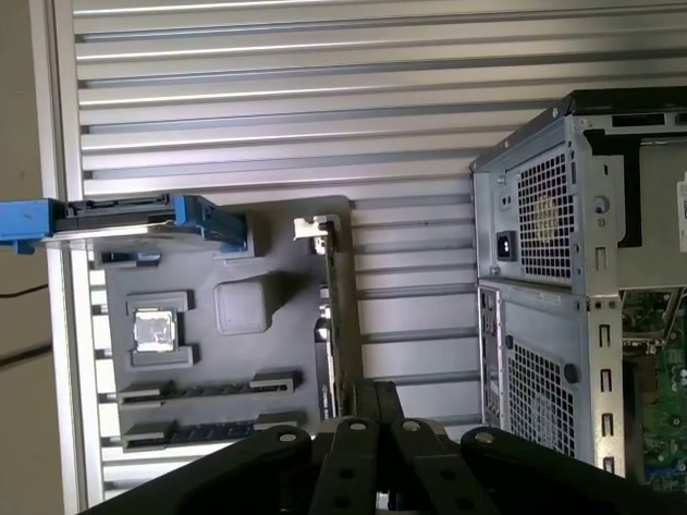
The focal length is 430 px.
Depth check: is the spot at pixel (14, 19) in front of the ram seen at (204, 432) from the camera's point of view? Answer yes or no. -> No.
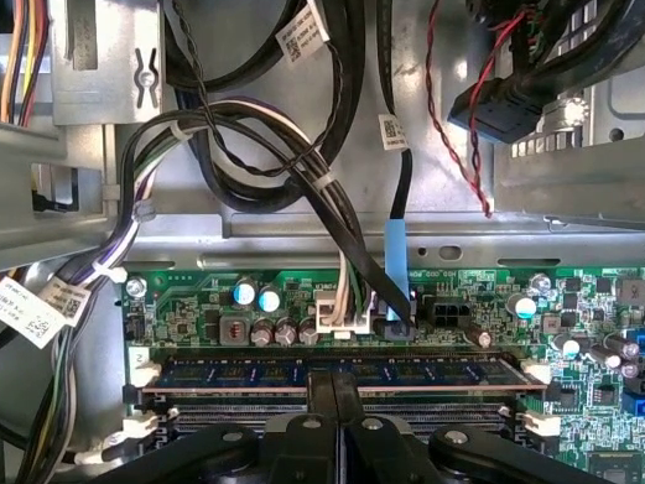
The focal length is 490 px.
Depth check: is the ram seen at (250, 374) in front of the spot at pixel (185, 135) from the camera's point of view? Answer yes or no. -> No.
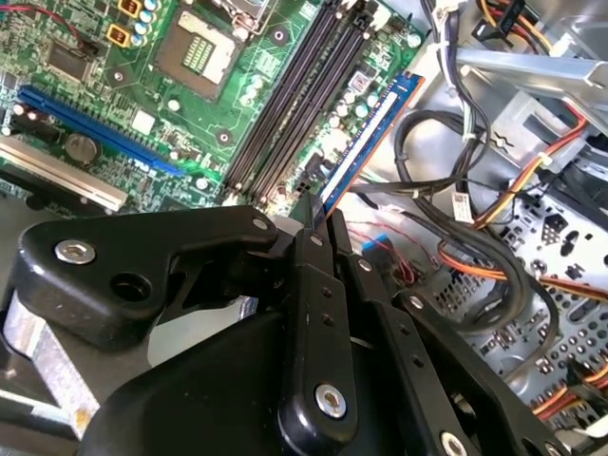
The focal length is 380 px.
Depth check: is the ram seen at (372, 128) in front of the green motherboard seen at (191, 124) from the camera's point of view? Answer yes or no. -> Yes.
